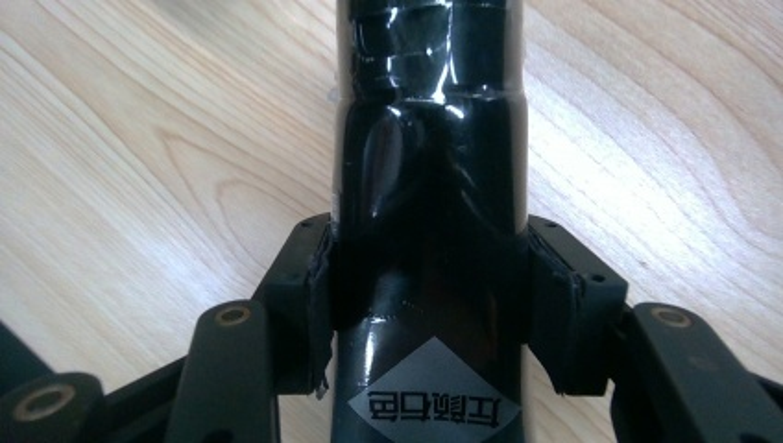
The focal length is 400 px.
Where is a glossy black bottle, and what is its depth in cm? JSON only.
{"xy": [431, 216], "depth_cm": 7.3}
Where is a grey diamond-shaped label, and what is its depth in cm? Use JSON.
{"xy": [431, 403], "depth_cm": 7.4}
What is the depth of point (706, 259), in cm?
12.3
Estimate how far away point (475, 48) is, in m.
0.072
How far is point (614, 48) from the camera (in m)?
0.124
